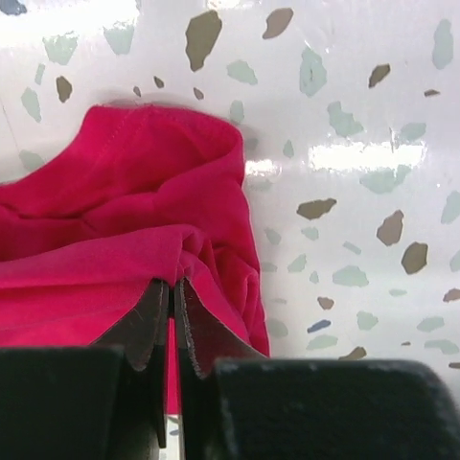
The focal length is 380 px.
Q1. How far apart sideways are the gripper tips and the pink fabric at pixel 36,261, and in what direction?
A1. 2.5 in to the left

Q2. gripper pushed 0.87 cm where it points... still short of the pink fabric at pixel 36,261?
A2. Yes

